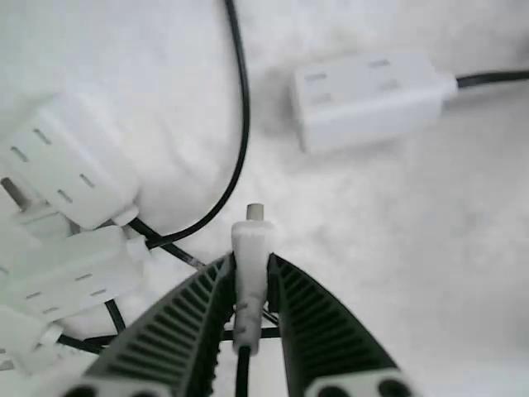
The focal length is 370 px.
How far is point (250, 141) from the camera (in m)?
0.153
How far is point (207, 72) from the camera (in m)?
0.139
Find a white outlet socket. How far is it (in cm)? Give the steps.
Pixel: (368, 94)
Edge pixels: (294, 112), (455, 79)
Span in pixels = √((455 - 294)² + (112 - 79)²) = 164 px
Actual span ≈ 5.6 cm
Depth = focal length · actual span / span in pixels = 370 · 5.6 / 164 = 12.6 cm
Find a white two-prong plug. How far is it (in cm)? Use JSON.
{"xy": [251, 248], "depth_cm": 12.1}
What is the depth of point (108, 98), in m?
0.144
